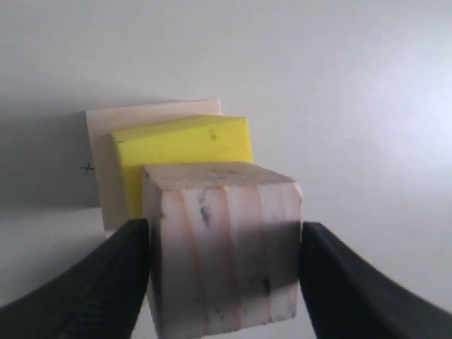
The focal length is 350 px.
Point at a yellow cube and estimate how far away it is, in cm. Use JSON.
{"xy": [203, 138], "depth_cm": 15.5}
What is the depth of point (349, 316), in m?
0.080
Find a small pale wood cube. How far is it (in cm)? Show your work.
Position in the image: (224, 219)
Opposite edges: (153, 252), (298, 246)
Apparent size = √((298 − 153)² + (252 − 246)²) = 145 px
Real size ≈ 4.7 cm
Distance from the camera = focal length × real size ÷ apparent size = 350 × 4.7 ÷ 145 = 11.3 cm
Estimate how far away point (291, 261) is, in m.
0.114
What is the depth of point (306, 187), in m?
0.349
